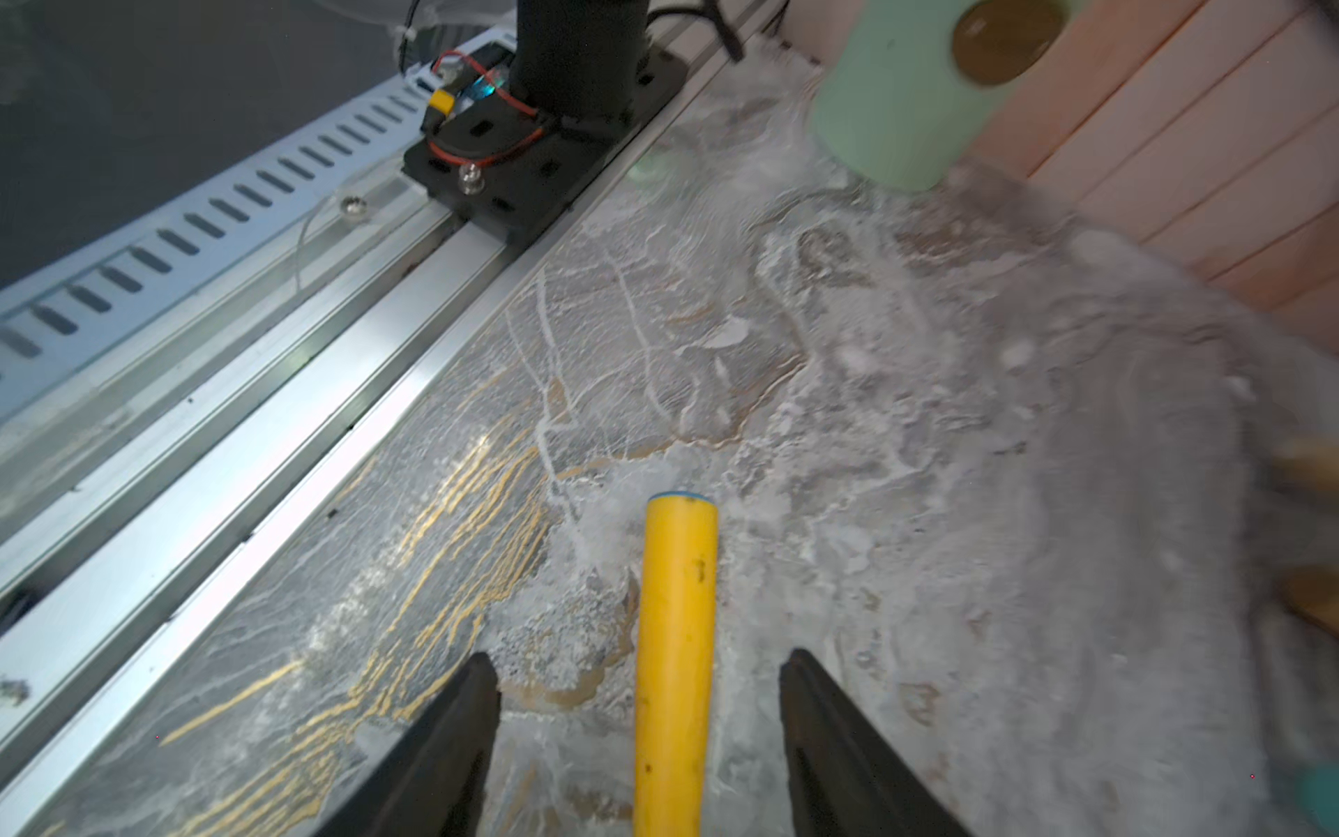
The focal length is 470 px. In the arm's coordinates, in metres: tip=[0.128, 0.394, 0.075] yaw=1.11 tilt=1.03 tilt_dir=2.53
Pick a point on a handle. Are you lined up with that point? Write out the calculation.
Handle: at (677, 615)
Spot straight below the gripper: (594, 692)
Offset right in the picture ≈ 0.019 m
Offset up in the picture ≈ 0.018 m
Picture right, in the arm's axes = (cos(yaw), sin(yaw)) = (cos(1.11), sin(1.11)) = (0.445, 0.896)
Picture up, in the arm's axes = (-sin(yaw), cos(yaw)) = (-0.896, 0.445)
Move = offset right · picture right + offset up · picture up = 0.019 · (0.445, 0.896) + 0.018 · (-0.896, 0.445) = (-0.008, 0.025) m
Goal = tip + move = (0.128, 0.394) + (-0.008, 0.025) = (0.120, 0.419) m
Distance to move = √((-0.008)² + 0.025²) = 0.026 m
Lined up (within 0.02 m)? 0.026 ≥ 0.02, so no
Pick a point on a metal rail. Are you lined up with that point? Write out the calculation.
Metal rail: at (291, 405)
Spot straight below the gripper: (594, 692)
Offset right in the picture ≈ -0.115 m
Offset up in the picture ≈ 0.081 m
Picture right, in the arm's axes = (cos(yaw), sin(yaw)) = (cos(1.11), sin(1.11)) = (0.445, 0.896)
Picture up, in the arm's axes = (-sin(yaw), cos(yaw)) = (-0.896, 0.445)
Move = offset right · picture right + offset up · picture up = -0.115 · (0.445, 0.896) + 0.081 · (-0.896, 0.445) = (-0.124, -0.067) m
Goal = tip + move = (0.128, 0.394) + (-0.124, -0.067) = (0.004, 0.327) m
Distance to move = √((-0.124)² + (-0.067)²) = 0.141 m
Lined up (within 0.02 m)? 0.141 ≥ 0.02, so no
